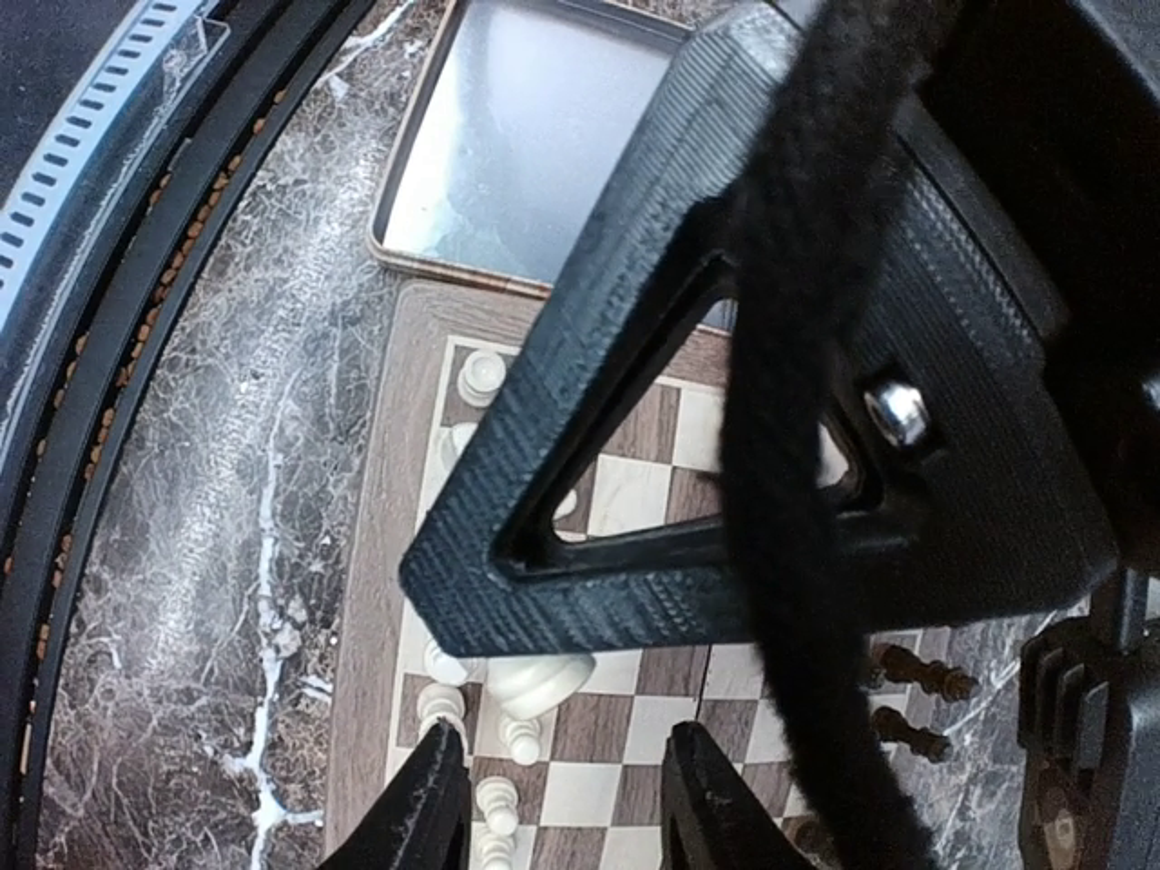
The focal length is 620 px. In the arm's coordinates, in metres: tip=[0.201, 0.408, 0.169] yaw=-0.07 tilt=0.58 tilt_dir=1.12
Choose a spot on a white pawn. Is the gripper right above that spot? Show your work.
White pawn: at (497, 798)
Going straight down, the gripper lands at: (475, 598)
Error right in the image ~ 0.003 m
Error up in the image ~ -0.075 m
Image right, in the arm's axes = (cos(yaw), sin(yaw)) = (cos(-0.07), sin(-0.07)) = (0.998, -0.070)
Image up, in the arm's axes = (-sin(yaw), cos(yaw)) = (0.070, 0.998)
Move = error right * image right + error up * image up = 0.003 * (0.998, -0.070) + (-0.075) * (0.070, 0.998) = (-0.002, -0.075) m
New position = tip + move = (0.201, 0.408) + (-0.002, -0.075) = (0.199, 0.333) m
Distance to move = sqrt((-0.002)**2 + (-0.075)**2) = 0.075 m
Lined up (within 0.02 m)? 0.075 >= 0.02, so no
